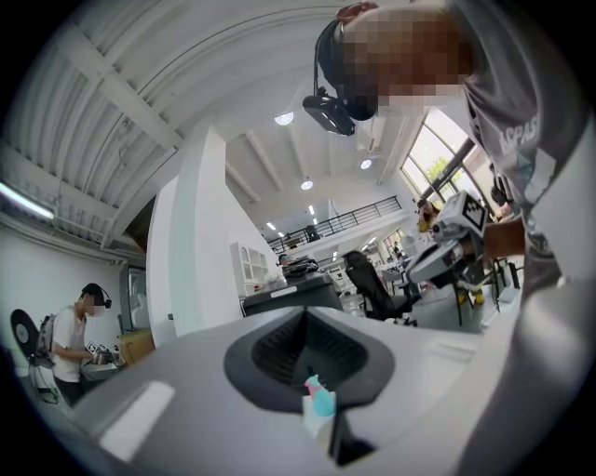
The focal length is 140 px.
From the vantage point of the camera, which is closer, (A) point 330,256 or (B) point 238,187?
(B) point 238,187

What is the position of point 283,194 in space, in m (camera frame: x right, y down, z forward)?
(-0.945, -2.370, 7.574)

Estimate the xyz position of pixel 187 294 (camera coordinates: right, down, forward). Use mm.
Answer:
(-448, 227, 448)

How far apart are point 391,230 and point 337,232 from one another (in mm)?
3337

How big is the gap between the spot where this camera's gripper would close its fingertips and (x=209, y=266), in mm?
588

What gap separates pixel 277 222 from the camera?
25.319ft

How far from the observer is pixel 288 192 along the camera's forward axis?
7557mm

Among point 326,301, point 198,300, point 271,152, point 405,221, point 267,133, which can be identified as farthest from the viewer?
point 405,221

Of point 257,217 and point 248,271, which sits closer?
point 248,271

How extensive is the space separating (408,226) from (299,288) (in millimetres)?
7883

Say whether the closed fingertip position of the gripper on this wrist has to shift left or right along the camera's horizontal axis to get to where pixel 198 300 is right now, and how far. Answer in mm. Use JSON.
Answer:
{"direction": "left", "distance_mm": 385}

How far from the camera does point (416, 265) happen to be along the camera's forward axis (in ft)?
0.672

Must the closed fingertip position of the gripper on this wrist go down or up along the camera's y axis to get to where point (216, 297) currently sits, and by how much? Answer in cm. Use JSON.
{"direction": "down", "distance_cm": 19.4}

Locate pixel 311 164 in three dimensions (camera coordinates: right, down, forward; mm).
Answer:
(529, -3584, 6389)

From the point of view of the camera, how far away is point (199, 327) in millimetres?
400

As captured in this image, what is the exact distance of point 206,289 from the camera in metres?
0.472

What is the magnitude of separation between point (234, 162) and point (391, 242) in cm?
888.8

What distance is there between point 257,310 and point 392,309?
48.09 inches

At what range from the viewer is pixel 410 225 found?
6032mm

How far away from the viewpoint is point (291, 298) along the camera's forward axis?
26.44 inches

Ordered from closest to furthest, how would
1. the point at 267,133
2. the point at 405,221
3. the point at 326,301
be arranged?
the point at 326,301, the point at 267,133, the point at 405,221

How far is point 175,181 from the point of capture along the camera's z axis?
1.207m

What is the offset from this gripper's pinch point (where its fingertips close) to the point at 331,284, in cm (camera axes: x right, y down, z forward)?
(16.9, 21.7, 65.2)

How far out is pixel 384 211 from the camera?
6.472 m

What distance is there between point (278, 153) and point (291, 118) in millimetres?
2528

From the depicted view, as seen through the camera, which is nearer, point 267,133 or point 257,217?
point 267,133

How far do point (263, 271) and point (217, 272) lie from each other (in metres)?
2.092
